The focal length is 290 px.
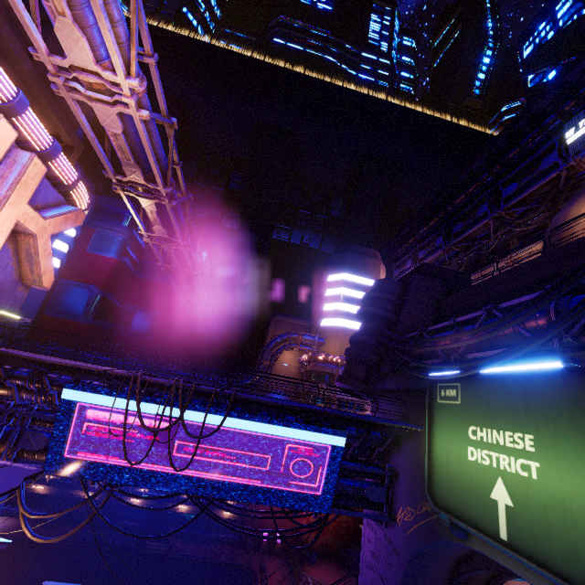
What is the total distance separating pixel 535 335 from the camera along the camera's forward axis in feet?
29.9

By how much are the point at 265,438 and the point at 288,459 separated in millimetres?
1641

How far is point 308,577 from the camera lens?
90.1 ft

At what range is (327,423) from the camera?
661 inches

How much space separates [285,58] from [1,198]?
88.4 m

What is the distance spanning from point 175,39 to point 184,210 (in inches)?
1345

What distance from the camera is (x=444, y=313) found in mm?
20359

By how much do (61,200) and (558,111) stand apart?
40.3 meters

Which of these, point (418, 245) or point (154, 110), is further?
point (154, 110)

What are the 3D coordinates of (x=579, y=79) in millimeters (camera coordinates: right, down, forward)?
(25200, -18630, 25641)

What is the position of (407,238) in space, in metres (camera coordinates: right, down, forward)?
(20.08, -9.52, 51.19)

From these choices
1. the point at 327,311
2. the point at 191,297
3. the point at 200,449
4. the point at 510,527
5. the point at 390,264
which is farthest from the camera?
the point at 390,264

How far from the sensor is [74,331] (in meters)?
39.8

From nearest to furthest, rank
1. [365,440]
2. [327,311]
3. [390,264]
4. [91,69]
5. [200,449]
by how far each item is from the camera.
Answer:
1. [91,69]
2. [200,449]
3. [365,440]
4. [327,311]
5. [390,264]

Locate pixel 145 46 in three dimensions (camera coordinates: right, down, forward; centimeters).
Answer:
(-475, -797, 946)

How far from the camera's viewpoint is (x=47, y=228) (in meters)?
10.0

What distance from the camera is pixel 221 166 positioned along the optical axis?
242 ft

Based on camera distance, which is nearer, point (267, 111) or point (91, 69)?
point (91, 69)

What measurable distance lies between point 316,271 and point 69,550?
6611 cm

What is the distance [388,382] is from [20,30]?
24551mm

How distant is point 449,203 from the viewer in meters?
41.1

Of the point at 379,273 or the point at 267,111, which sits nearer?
the point at 379,273

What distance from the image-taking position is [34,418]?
1466 cm
